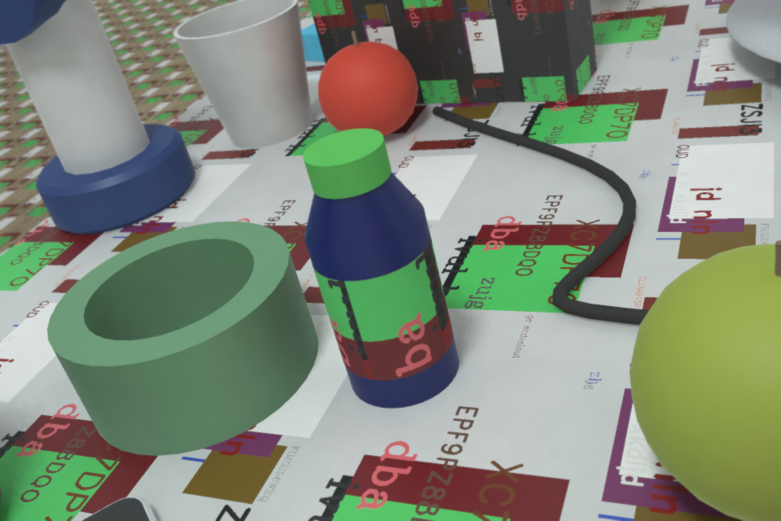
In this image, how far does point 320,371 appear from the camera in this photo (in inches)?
14.42

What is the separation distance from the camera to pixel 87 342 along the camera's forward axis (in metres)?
0.337

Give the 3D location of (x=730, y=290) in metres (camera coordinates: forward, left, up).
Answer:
(0.230, -0.094, -0.008)

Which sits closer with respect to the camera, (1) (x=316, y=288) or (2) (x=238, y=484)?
(2) (x=238, y=484)

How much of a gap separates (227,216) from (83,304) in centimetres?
16.6

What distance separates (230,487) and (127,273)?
0.124m

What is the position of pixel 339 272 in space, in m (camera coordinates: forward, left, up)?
(0.303, 0.019, -0.004)

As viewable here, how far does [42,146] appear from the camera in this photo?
3.325 meters

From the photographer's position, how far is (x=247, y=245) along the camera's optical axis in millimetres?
377

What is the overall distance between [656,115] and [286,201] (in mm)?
233

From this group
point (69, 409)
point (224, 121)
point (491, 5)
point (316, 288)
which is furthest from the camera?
point (224, 121)

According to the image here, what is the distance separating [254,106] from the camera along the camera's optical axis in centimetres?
58.5

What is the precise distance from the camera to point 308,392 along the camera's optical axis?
1.167 feet

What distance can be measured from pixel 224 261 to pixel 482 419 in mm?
151

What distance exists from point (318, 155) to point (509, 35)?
0.291m

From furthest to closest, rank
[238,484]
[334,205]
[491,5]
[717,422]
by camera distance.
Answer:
[491,5] → [238,484] → [334,205] → [717,422]

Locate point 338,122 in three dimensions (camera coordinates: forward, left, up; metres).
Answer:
(0.551, 0.034, 0.091)

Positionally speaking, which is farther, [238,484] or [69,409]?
[69,409]

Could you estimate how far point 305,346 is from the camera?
1.194ft

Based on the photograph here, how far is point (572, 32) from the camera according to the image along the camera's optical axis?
0.535 metres

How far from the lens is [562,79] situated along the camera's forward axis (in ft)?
1.793

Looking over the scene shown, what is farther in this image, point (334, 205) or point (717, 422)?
point (334, 205)

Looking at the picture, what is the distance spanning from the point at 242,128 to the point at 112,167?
0.100 meters
